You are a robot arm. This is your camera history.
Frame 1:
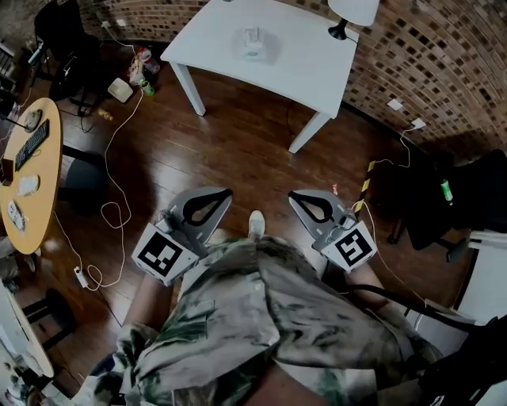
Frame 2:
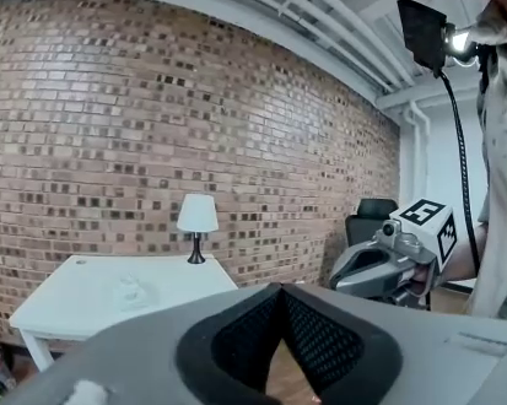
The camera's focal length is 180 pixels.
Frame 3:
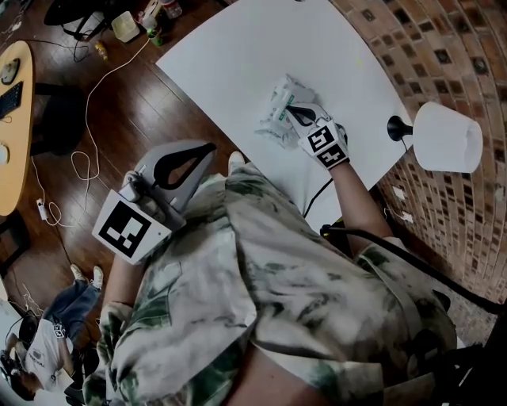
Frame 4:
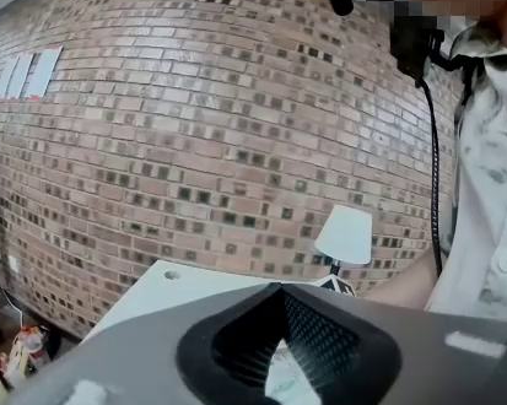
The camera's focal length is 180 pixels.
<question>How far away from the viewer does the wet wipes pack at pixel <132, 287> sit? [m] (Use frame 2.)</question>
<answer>The wet wipes pack at pixel <132, 287> lies at roughly 0.53 metres from the camera.</answer>
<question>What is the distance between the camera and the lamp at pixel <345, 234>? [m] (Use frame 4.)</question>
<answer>From the lens, the lamp at pixel <345, 234> is about 0.57 metres away.</answer>
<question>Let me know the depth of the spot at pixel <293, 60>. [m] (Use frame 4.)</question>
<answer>The distance from the camera to the spot at pixel <293, 60> comes out to 0.64 metres.</answer>
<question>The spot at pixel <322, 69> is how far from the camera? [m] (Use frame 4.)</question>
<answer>The distance from the camera to the spot at pixel <322, 69> comes out to 0.65 metres.</answer>
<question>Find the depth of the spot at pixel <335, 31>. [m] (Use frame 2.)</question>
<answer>The distance from the camera to the spot at pixel <335, 31> is 1.05 metres.</answer>
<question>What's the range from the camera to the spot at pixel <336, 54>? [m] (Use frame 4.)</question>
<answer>The picture puts the spot at pixel <336, 54> at a depth of 0.65 metres.</answer>
